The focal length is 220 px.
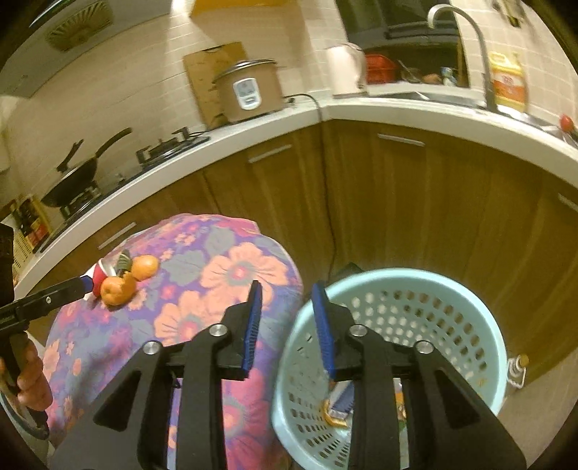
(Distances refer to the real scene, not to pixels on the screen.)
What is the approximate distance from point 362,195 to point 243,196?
40.9 centimetres

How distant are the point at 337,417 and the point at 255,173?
634 millimetres

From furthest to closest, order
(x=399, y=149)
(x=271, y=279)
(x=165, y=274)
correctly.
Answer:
1. (x=399, y=149)
2. (x=165, y=274)
3. (x=271, y=279)

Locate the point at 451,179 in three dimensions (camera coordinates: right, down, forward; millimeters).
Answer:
(386, -134, 415)

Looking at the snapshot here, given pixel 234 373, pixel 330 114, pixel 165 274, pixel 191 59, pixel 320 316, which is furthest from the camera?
pixel 191 59

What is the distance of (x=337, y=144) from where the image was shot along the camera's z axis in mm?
705

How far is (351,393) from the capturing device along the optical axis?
11.22 inches

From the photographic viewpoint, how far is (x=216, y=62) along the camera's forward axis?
821 millimetres

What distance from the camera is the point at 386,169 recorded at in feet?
1.940

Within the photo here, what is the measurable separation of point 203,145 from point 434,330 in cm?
65.0

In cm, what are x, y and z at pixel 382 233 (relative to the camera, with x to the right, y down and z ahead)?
(33.8, -0.7, 75.3)

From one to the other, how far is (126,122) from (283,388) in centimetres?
120.3

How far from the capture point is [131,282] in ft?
0.906

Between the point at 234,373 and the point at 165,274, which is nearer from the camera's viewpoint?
the point at 234,373

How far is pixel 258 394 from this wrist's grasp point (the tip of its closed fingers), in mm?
103

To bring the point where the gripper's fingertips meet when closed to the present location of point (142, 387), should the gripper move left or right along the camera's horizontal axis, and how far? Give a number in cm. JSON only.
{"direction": "left", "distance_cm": 4.6}

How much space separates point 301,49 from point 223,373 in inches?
54.86

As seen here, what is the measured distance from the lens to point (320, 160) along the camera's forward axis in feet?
2.359

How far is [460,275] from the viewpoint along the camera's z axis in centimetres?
49.7

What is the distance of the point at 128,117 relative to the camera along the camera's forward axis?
75.8 cm

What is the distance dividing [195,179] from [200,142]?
0.416 feet

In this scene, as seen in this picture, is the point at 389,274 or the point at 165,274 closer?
the point at 389,274

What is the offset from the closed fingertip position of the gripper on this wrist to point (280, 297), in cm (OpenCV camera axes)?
(-1.0, 2.9, 10.2)

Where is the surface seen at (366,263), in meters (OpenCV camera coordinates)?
(0.344, 0.124, 0.946)

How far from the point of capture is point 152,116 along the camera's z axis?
825 millimetres

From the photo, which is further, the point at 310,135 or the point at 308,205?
the point at 308,205

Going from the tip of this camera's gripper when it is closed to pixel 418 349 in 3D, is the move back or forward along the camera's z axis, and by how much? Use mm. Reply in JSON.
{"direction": "back", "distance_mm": 65}
